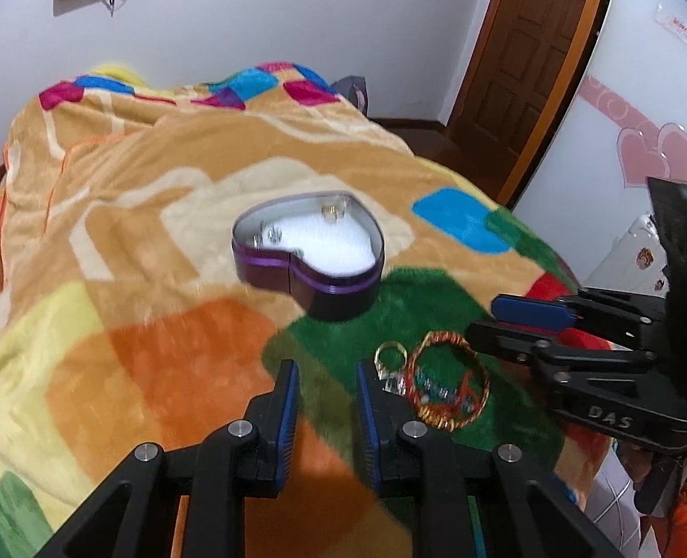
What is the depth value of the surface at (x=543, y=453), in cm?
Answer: 14.5
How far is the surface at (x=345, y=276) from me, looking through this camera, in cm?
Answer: 17.4
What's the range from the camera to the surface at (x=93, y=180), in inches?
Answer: 11.4
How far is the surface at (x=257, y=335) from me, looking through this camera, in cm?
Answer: 17.6
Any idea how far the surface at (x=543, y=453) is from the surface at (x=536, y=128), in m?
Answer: 1.196
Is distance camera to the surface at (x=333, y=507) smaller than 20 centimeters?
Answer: Yes.
